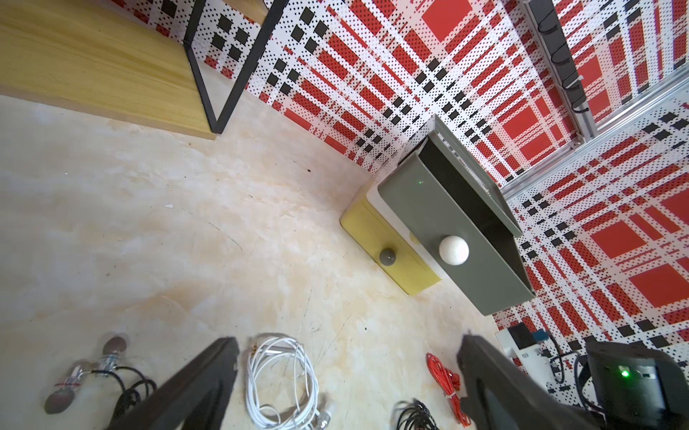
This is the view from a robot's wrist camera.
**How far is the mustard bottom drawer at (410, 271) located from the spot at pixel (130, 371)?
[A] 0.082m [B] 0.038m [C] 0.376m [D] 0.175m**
C

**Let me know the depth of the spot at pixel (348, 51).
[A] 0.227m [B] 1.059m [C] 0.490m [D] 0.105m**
C

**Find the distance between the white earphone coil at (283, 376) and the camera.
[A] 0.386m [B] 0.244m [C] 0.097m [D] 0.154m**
B

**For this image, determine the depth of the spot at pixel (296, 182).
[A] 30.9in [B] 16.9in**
B

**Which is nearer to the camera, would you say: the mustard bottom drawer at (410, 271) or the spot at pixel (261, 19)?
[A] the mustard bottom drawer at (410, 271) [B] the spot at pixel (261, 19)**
B

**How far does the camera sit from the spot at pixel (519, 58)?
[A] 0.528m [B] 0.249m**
A

